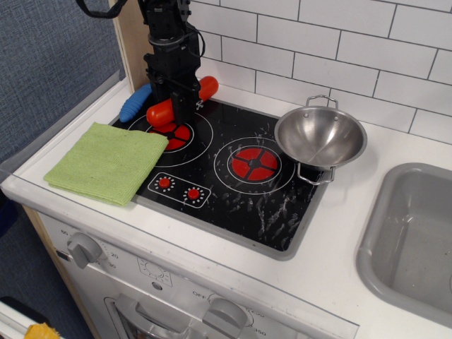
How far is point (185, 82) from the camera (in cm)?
48.5
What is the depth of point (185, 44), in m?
0.483
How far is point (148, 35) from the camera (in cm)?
47.5
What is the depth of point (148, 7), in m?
0.447
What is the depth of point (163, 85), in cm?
53.0
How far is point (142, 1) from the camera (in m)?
0.449
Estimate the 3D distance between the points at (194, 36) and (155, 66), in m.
0.062
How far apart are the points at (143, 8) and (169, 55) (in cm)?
5.5
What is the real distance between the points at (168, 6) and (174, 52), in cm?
5.1
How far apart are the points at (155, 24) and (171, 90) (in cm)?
8.8
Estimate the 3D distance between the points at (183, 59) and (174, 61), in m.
0.013
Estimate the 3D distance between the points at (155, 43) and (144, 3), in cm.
4.2
